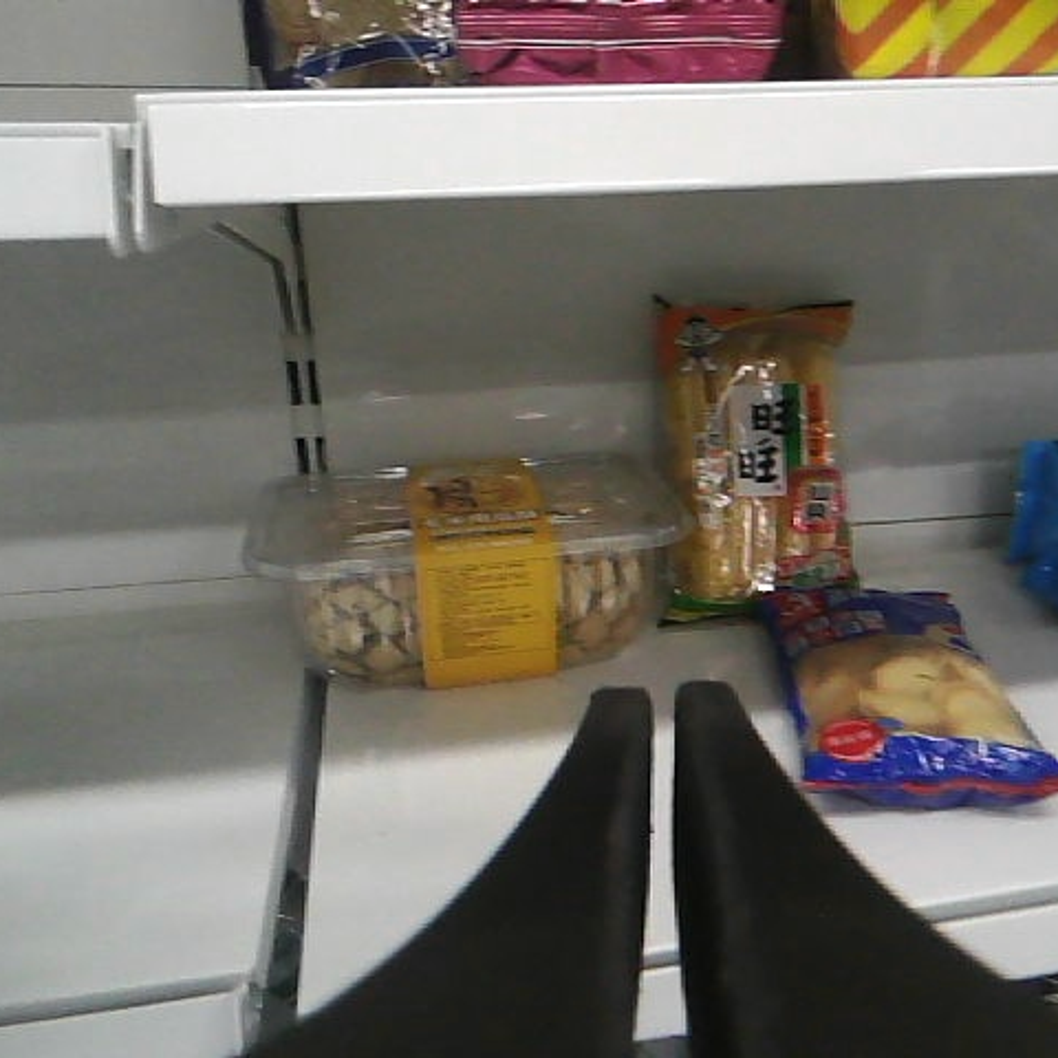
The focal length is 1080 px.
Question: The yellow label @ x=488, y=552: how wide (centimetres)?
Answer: Around 7.2 centimetres

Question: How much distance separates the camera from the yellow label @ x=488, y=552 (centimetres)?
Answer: Around 57.1 centimetres

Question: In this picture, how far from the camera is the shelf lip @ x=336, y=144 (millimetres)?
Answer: Around 310 millimetres

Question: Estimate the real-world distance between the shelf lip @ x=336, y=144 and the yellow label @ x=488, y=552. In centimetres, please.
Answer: Around 29.2 centimetres

